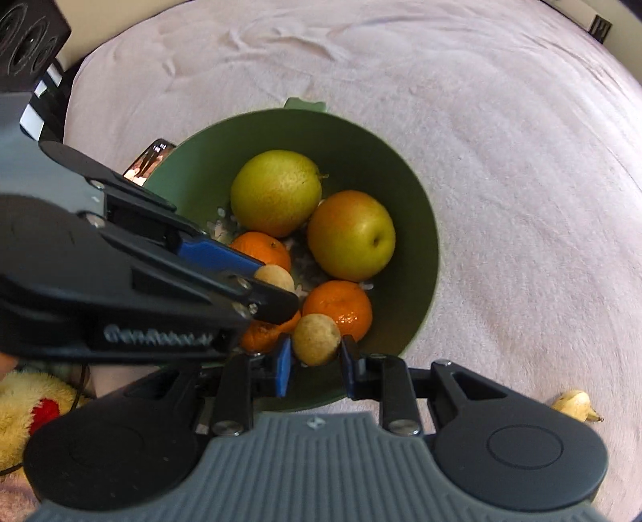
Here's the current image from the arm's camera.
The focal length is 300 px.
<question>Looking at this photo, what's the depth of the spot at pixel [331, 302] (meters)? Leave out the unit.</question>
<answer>0.191</answer>
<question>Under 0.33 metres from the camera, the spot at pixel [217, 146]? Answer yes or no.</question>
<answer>Yes.</answer>
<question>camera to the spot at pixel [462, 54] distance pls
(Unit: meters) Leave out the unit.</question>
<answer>0.345</answer>
